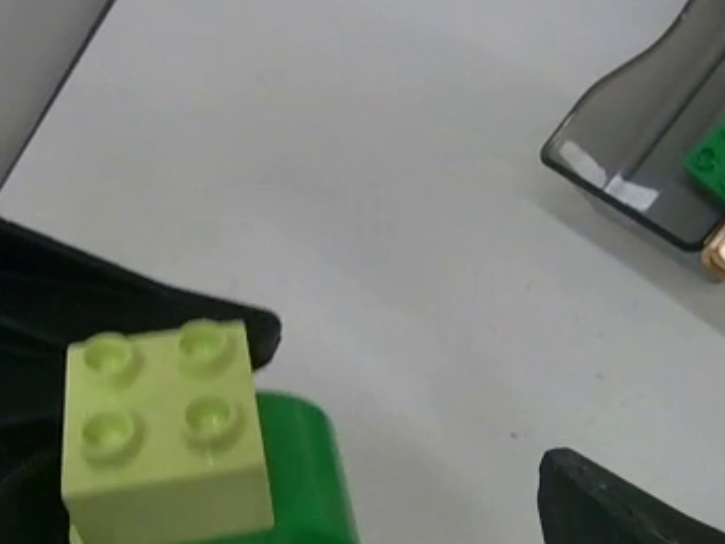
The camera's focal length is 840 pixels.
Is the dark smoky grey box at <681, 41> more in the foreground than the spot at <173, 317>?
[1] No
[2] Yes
[1] No
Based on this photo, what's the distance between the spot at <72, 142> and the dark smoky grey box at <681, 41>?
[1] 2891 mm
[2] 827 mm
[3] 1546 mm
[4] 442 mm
[4] 442 mm
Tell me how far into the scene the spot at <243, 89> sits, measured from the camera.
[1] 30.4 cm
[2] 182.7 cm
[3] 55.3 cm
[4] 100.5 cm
[3] 55.3 cm
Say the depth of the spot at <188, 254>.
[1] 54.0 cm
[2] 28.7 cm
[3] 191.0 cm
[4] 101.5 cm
[1] 54.0 cm
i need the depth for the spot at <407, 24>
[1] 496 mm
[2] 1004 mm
[1] 496 mm
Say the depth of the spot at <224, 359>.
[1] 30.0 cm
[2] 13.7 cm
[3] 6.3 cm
[2] 13.7 cm
